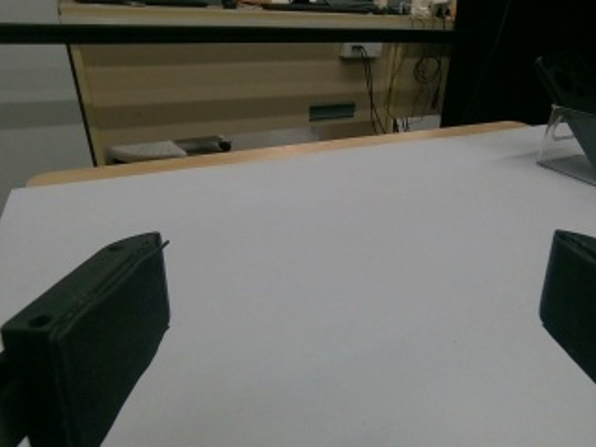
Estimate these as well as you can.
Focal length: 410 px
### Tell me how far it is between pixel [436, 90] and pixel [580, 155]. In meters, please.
1.49

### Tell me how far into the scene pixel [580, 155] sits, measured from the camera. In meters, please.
0.44

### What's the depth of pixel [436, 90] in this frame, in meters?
1.80

